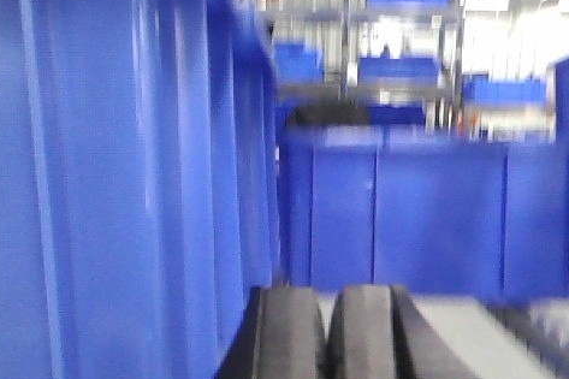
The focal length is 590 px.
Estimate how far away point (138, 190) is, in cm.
18.7
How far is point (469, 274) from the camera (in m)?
0.592
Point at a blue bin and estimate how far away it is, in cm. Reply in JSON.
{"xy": [432, 213], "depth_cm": 58.8}
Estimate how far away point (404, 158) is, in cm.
58.3
